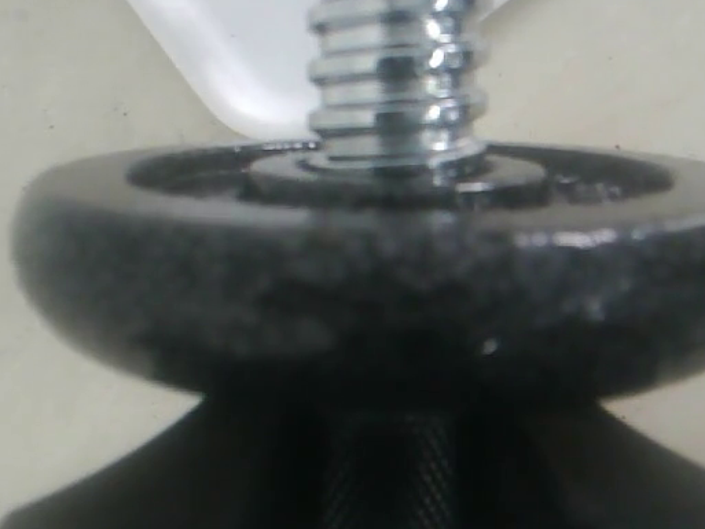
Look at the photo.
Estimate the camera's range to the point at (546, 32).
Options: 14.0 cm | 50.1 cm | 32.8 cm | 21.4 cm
21.4 cm
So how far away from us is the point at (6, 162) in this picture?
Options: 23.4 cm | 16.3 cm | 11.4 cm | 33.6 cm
23.4 cm
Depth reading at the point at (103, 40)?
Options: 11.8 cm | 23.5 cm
23.5 cm
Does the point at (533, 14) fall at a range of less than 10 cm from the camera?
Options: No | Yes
No
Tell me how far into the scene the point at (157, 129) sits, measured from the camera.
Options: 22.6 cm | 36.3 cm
22.6 cm
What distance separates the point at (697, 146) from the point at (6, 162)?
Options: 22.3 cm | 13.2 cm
22.3 cm
